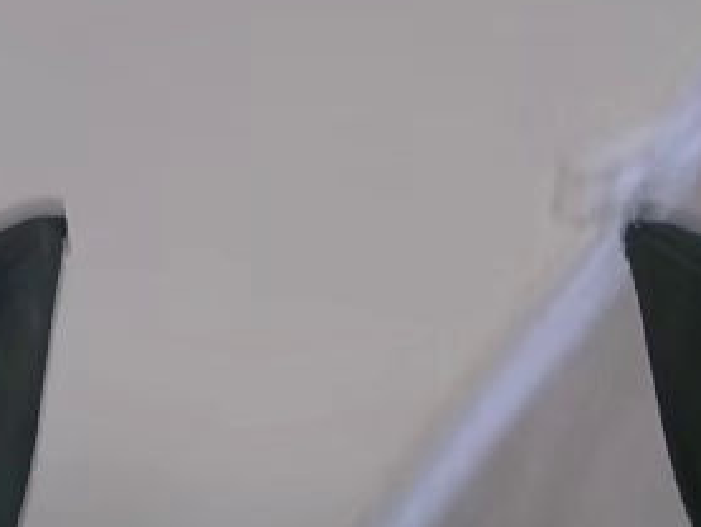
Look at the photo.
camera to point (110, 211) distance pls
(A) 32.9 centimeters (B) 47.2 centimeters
A
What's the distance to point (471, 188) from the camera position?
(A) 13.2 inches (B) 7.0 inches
A
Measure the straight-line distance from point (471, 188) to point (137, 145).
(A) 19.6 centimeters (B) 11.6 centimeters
B
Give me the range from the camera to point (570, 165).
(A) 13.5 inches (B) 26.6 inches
A
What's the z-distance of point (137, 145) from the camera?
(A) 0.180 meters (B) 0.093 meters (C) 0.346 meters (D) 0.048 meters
C
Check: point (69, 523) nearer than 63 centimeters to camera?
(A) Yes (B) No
A
